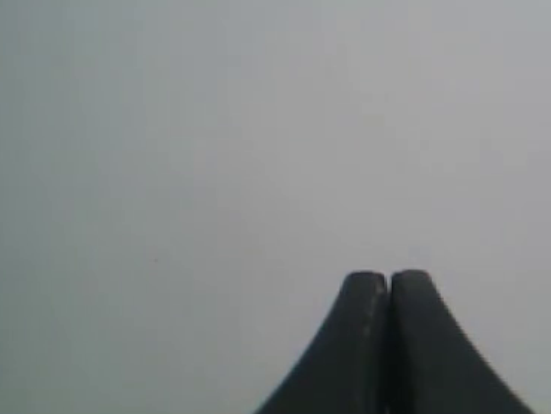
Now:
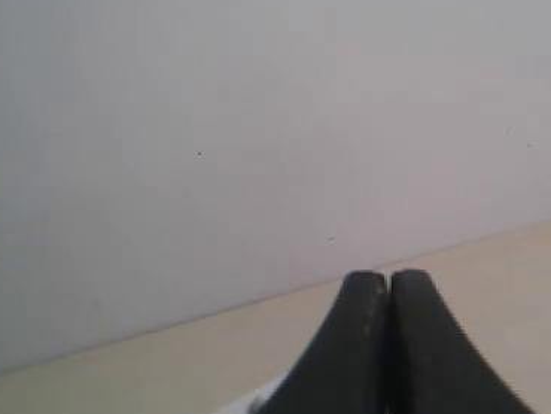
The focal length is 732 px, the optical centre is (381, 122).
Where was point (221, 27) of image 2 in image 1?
[219, 153]
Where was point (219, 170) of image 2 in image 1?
[172, 289]
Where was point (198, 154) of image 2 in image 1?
[157, 268]
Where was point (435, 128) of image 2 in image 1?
hidden
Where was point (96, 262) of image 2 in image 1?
[15, 351]
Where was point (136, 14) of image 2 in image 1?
[144, 120]
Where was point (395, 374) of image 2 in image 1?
on the gripper
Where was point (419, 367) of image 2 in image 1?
on the gripper
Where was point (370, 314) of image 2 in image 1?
on the gripper
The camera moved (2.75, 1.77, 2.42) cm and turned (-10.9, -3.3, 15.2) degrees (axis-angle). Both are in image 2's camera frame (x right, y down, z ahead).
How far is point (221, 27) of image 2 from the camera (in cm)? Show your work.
Same point in image 1: (219, 153)
Lens distortion: small
Corrected for the turn = (219, 153) rotated by (10.9, 3.3, -15.2) degrees = (257, 51)
Parallax in x = 257 - 221 = 36 px
Pixels from centre = 257 - 381 = -124 px
Depth = (focal length × move right - pixels from centre × move ahead) / parallax = (732 × 2.75 - (-124) × 2.42) / 36 = (2013 - (-300.08)) / 36 = 2313.08 / 36 = 64.3 cm
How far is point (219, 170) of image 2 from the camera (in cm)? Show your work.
Same point in image 1: (172, 289)
Lens distortion: small
Corrected for the turn = (172, 289) rotated by (10.9, 3.3, -15.2) degrees = (253, 188)
Parallax in x = 253 - 219 = 34 px
Pixels from centre = 253 - 381 = -128 px
Depth = (focal length × move right - pixels from centre × move ahead) / parallax = (732 × 2.75 - (-128) × 2.42) / 34 = (2013 - (-309.76)) / 34 = 2322.76 / 34 = 68.3 cm
